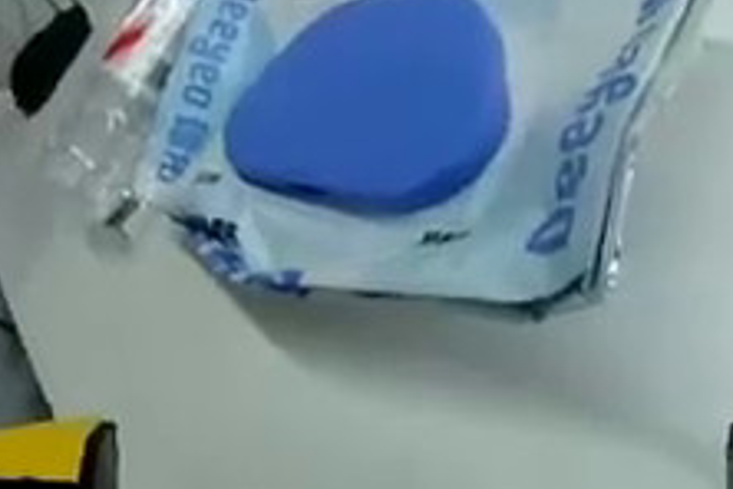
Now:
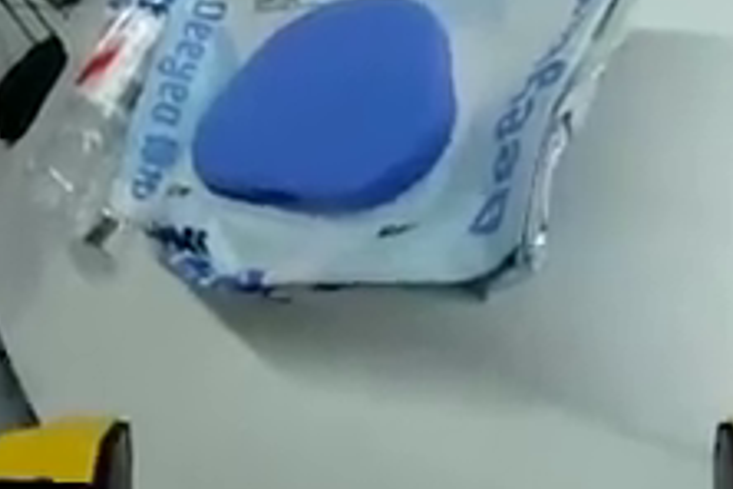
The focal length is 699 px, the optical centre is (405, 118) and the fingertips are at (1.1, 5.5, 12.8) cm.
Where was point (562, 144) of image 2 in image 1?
[635, 166]
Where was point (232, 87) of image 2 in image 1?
[268, 73]
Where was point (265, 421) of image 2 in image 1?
[287, 422]
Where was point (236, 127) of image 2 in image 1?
[271, 114]
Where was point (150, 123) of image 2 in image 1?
[180, 105]
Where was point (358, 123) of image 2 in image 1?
[404, 121]
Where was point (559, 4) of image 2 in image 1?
[622, 10]
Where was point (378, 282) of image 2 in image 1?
[425, 294]
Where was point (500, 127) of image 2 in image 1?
[564, 139]
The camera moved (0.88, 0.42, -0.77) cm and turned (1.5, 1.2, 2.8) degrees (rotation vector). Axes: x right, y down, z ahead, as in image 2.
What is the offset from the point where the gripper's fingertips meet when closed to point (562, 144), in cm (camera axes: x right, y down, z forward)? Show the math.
Match in image 1: (635, 166)
Lens distortion: too large to triangulate
Estimated depth ≈ 12.7 cm
Right of the camera = (x − centre x) × depth ÷ focal length = (562 − 405) × 12.7 ÷ 699 = 2.9 cm
Down from the camera = (y − centre y) × depth ÷ focal length = (144 − 118) × 12.7 ÷ 699 = 0.5 cm
Offset = (right, down, depth) − fingertips = (2.9, 0.5, 12.7) − (1.1, 5.5, 12.8) = (1.8, -5.0, -0.1) cm
Between the fingers? no
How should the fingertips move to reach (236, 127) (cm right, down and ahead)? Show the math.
Match in image 1: (271, 114)
Lens distortion: too large to triangulate
Estimated depth ≈ 23.1 cm
Right of the camera = (x − centre x) × depth ÷ focal length = (236 − 405) × 23.1 ÷ 699 = -5.6 cm
Down from the camera = (y − centre y) × depth ÷ focal length = (127 − 118) × 23.1 ÷ 699 = 0.3 cm
Offset = (right, down, depth) − fingertips = (-5.6, 0.3, 23.1) − (1.1, 5.5, 12.8) = (-6.7, -5.2, 10.3) cm
Between the fingers? no
